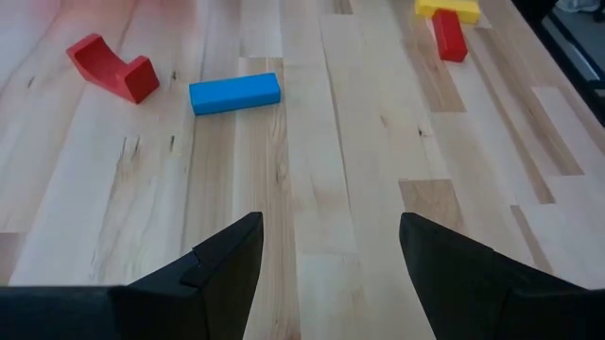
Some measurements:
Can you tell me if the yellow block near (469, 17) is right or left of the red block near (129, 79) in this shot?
right
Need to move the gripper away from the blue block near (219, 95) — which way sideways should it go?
right
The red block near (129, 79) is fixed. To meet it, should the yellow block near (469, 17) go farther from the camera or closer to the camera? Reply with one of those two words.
closer
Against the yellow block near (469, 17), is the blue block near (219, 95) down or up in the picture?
down
